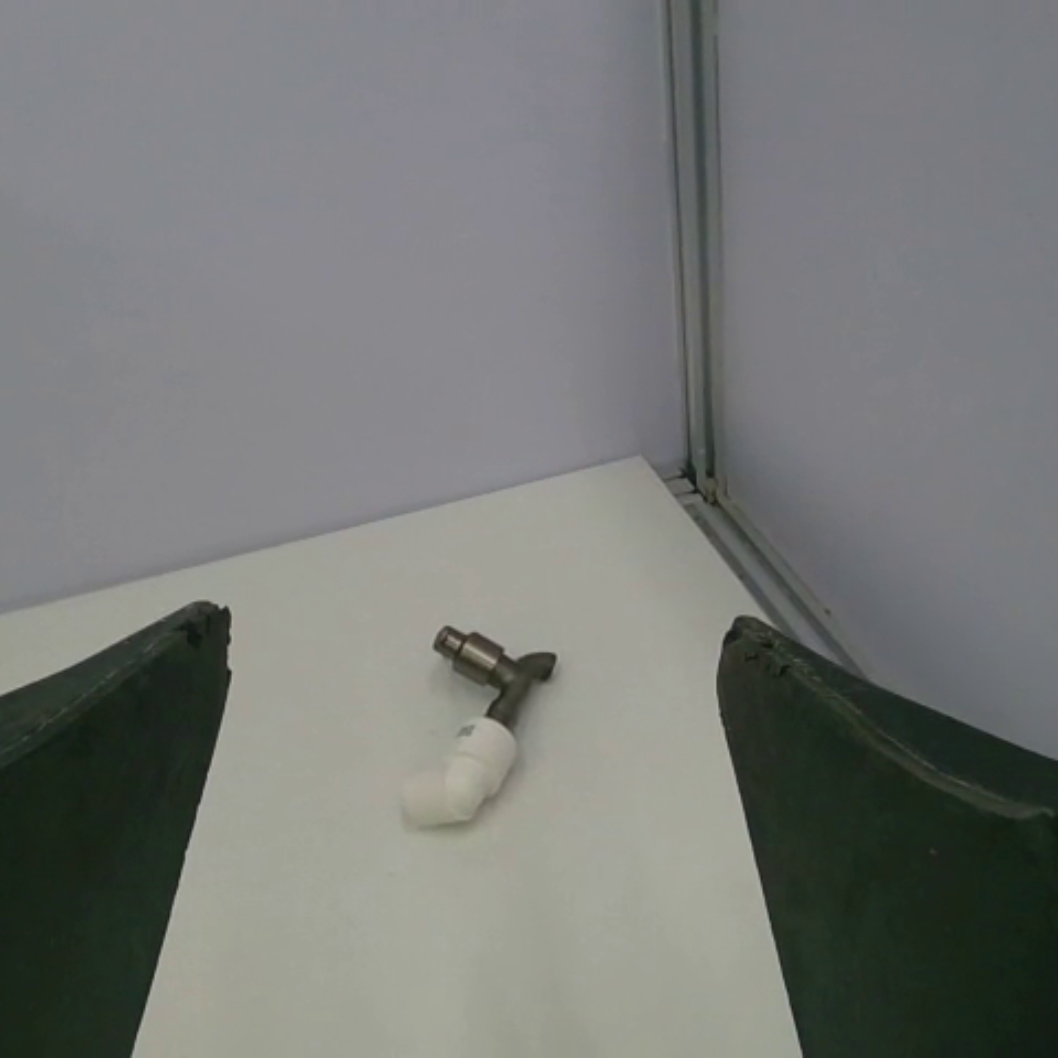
> What's the actual width across the white elbow fitting located at (448, 794)?
Approximately 0.031 m.
> I'd like the distance from the camera to the white elbow fitting located at (448, 794).
Around 0.477 m.
> In the real world, how long is the white elbow fitting located at (448, 794)?
Probably 0.074 m.
